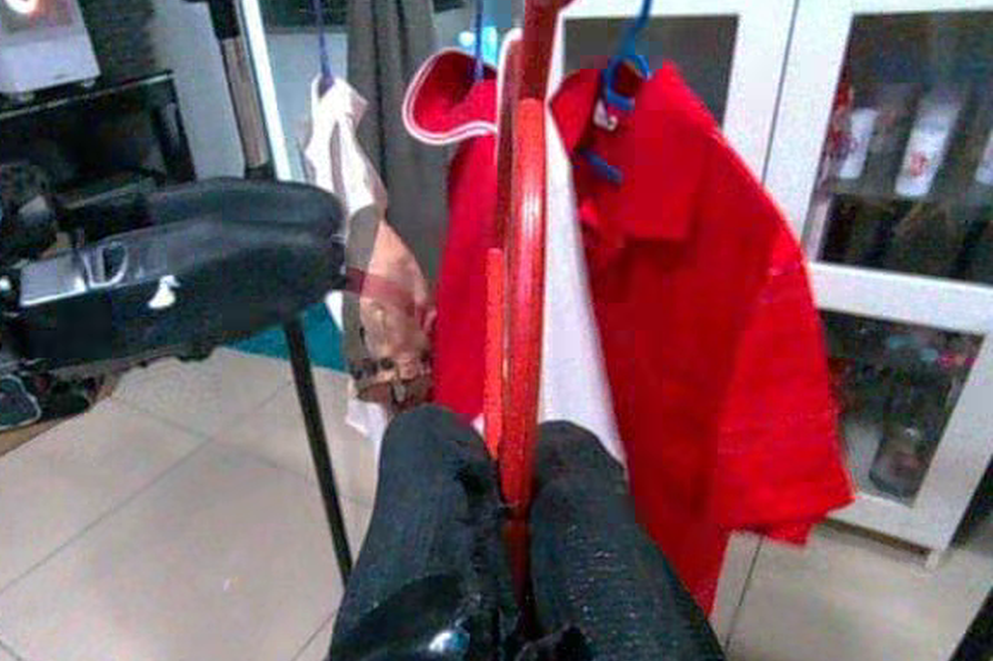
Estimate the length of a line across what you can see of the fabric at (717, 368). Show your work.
True span: about 27.8 cm
Endpoints: (657, 73), (750, 528)
Span in pixels = sqrt((750 - 657)^2 + (528 - 73)^2) = 464 px
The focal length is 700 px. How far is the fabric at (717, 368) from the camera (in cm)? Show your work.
Depth = focal length * true span / span in pixels = 700 * 27.8 / 464 = 41.9 cm
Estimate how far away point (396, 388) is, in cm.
51.1
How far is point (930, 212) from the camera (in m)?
0.882
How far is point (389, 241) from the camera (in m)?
0.496
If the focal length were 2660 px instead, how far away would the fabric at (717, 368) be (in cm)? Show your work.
Depth = focal length * true span / span in pixels = 2660 * 27.8 / 464 = 159.4 cm
